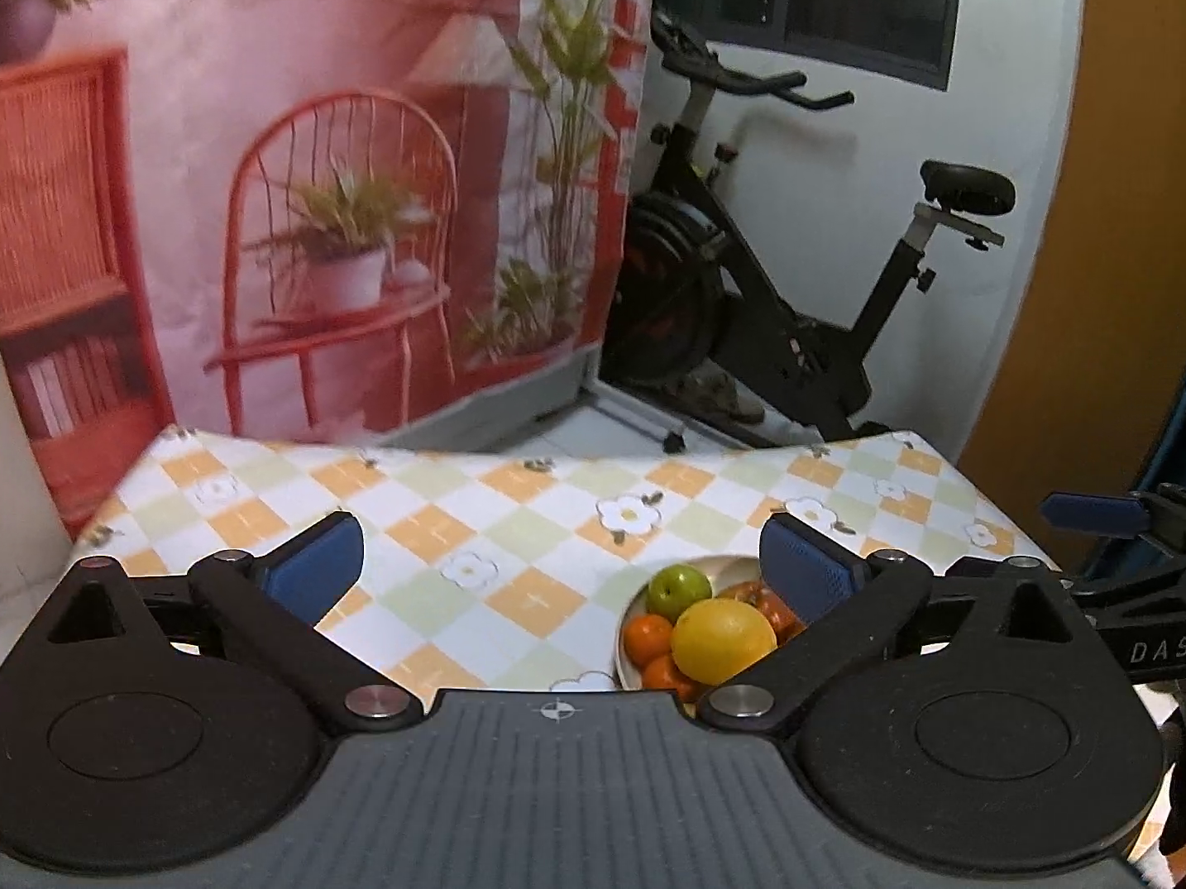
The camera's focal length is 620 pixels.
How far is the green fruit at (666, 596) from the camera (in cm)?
41.6
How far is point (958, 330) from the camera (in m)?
1.287
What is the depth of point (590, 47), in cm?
109.2
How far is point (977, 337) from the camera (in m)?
1.259
